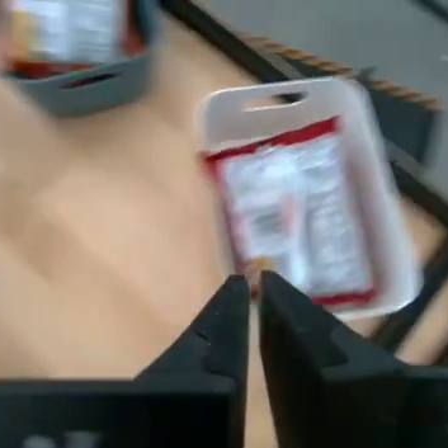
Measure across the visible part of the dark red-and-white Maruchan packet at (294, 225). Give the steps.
True size ≈ 10.6 cm
Endpoints: (232, 244), (357, 208)
Apparent size = √((357 - 232)² + (244 - 208)²) = 130 px
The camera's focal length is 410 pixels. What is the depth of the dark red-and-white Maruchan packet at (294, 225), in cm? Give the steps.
Depth = focal length · true size / apparent size = 410 · 10.6 / 130 = 33.4 cm
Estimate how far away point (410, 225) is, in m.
0.404
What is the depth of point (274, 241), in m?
0.310
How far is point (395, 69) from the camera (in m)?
1.450
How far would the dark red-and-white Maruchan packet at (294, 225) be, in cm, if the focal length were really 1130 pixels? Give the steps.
Depth = focal length · true size / apparent size = 1130 · 10.6 / 130 = 92.1 cm
